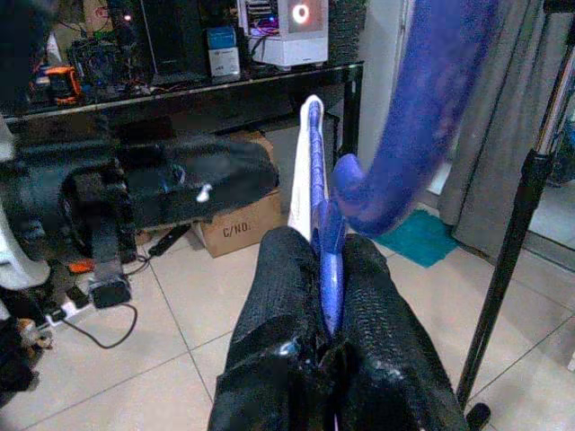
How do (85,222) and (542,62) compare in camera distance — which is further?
(542,62)

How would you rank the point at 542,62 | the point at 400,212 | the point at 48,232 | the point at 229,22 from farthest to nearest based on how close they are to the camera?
the point at 229,22 > the point at 542,62 > the point at 48,232 > the point at 400,212

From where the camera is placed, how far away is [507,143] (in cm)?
106.9

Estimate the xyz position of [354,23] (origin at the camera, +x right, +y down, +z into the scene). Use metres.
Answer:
(0.240, -0.661, 1.281)

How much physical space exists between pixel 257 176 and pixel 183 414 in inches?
36.53

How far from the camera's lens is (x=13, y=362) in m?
1.02

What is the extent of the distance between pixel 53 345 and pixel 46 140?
1270 mm

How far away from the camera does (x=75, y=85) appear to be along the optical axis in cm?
107.3

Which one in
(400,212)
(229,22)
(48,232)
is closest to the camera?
(400,212)

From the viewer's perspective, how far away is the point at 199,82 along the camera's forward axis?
46.25 inches

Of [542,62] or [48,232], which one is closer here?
[48,232]

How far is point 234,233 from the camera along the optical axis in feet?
4.51

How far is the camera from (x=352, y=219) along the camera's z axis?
61 millimetres

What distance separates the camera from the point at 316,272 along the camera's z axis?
75mm

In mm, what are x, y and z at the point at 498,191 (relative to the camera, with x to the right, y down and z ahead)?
(668, -55, 1133)

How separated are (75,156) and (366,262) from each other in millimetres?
114

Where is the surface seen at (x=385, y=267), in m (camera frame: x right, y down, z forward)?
(0.023, 0.013, 0.083)

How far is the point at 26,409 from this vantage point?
0.95 metres

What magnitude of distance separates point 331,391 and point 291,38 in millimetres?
1280

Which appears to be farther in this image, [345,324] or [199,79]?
[199,79]

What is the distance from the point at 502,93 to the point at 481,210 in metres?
0.38

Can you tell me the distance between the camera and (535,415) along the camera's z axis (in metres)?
0.85

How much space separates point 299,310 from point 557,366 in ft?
3.92
